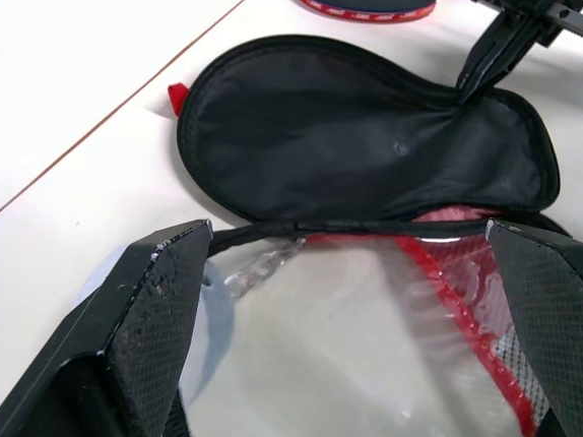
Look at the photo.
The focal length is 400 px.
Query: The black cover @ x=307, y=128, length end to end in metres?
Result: 0.276 m.
